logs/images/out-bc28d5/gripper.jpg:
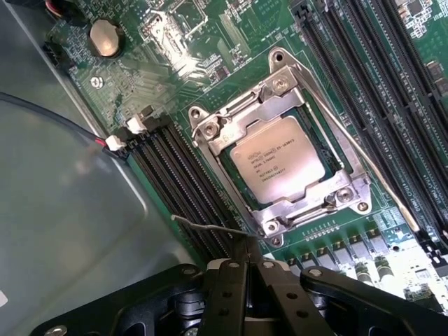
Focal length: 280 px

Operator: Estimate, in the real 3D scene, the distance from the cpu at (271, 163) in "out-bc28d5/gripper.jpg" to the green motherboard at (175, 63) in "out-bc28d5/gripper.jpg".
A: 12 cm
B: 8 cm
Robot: B
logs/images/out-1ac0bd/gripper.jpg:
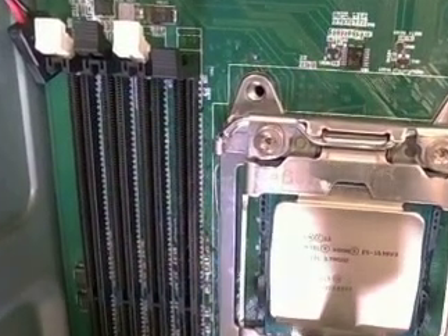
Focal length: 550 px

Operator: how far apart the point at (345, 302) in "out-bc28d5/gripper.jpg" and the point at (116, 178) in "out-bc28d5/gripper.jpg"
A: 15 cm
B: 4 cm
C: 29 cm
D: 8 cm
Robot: A
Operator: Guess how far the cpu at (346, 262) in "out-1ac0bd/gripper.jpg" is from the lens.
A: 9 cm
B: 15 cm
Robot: B
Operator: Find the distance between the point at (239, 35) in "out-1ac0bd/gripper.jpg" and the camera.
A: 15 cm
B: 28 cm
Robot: A
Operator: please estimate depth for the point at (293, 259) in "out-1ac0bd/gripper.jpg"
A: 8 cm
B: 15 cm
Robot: B
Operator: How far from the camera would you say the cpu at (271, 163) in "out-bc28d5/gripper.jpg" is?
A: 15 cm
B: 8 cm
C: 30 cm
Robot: A
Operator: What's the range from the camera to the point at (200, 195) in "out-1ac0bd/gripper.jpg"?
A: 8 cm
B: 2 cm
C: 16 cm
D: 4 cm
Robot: C
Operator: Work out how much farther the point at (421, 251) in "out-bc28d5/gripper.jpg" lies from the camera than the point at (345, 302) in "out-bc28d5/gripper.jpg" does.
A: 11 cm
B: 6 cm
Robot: B
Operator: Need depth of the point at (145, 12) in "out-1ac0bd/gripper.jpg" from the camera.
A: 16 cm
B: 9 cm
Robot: A
